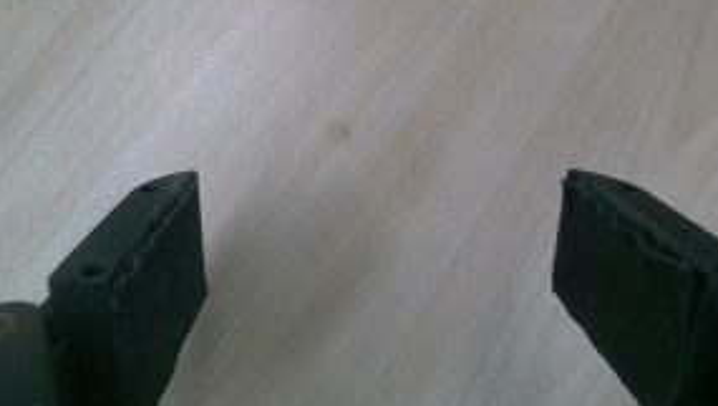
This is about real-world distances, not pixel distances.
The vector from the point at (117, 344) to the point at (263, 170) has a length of 75 millimeters.
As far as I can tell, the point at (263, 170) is 135 millimeters from the camera.
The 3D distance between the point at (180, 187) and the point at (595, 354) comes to 116 millimeters.
